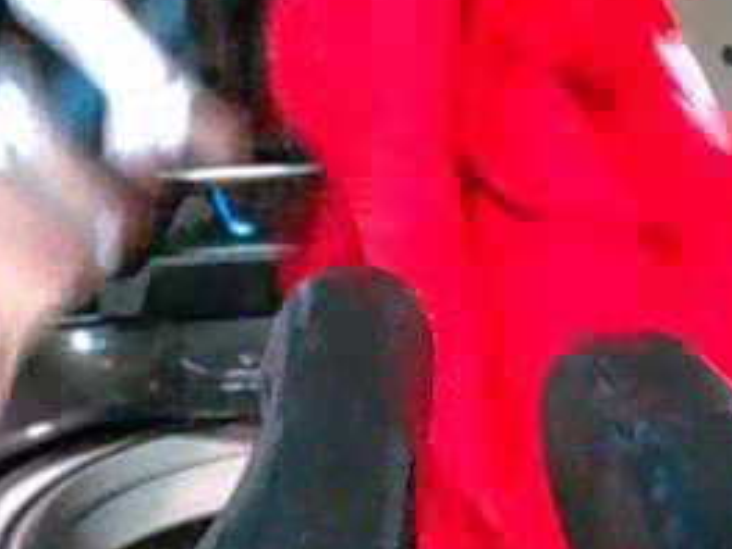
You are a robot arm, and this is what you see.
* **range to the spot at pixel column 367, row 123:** 0.179 m
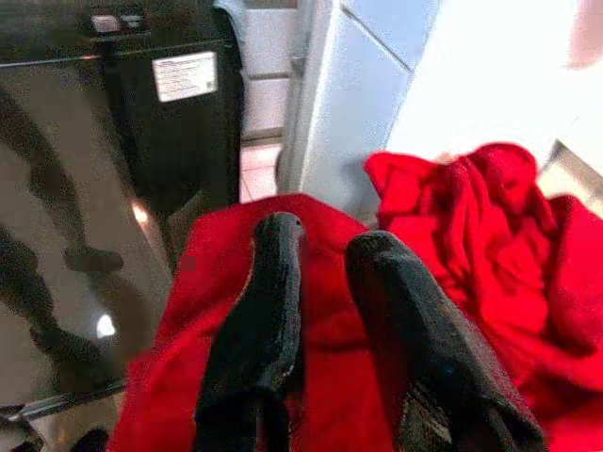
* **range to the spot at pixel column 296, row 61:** 0.384 m
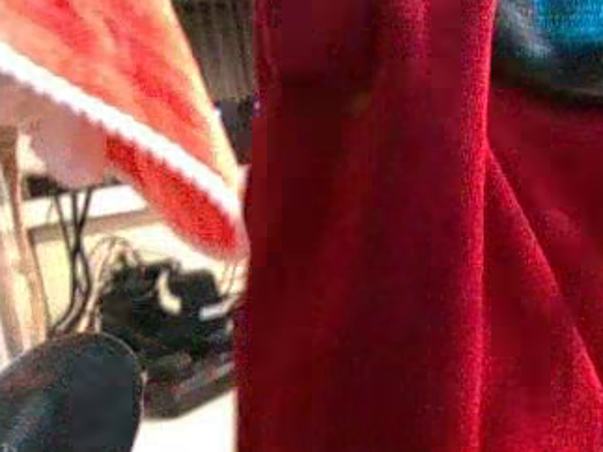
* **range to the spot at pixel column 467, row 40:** 0.117 m
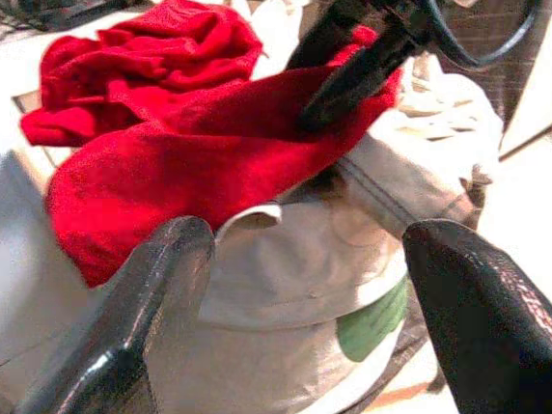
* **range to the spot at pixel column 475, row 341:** 0.069 m
